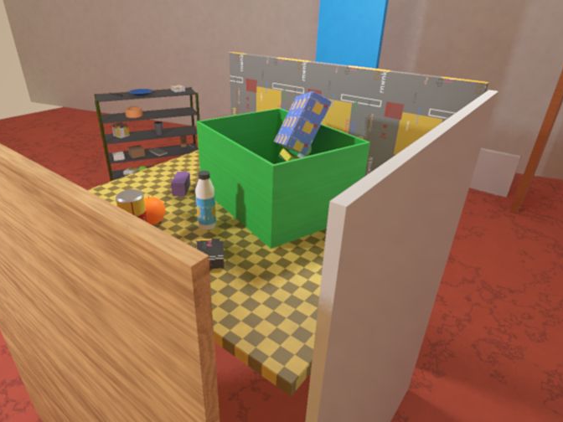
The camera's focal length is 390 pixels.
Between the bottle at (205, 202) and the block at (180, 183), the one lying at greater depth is the block.
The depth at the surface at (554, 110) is 240.5 cm.
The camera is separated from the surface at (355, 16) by 207.0 cm.
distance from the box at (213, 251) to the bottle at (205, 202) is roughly 15.1 cm
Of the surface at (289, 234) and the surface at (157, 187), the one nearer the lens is the surface at (289, 234).
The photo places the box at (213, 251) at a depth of 88.8 cm.
